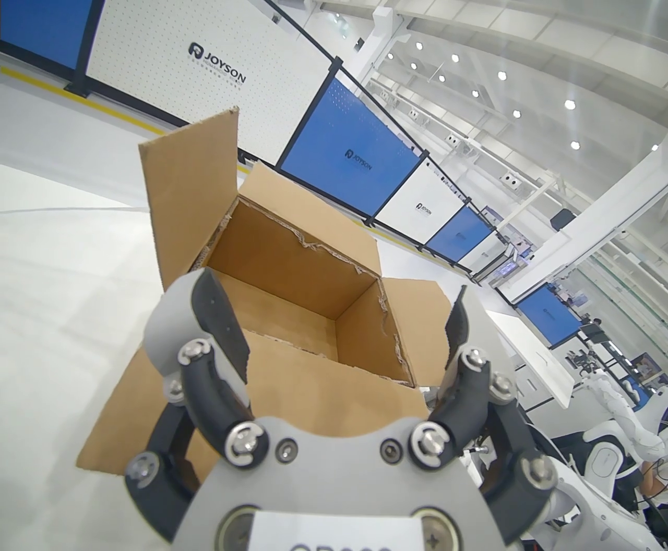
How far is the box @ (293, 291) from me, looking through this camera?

0.52 m, roughly.

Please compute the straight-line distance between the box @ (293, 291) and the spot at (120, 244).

Around 0.30 m.

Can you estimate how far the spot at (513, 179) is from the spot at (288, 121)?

Roughly 8.17 m in a straight line.

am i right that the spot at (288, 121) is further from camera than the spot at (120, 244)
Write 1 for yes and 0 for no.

1

